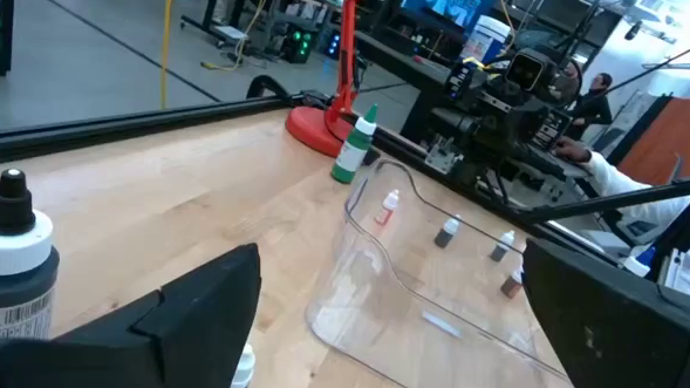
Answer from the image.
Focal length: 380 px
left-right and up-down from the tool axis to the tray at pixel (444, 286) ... 91 millimeters to the right, then 196 millimeters down
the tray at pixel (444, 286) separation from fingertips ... 340 millimeters
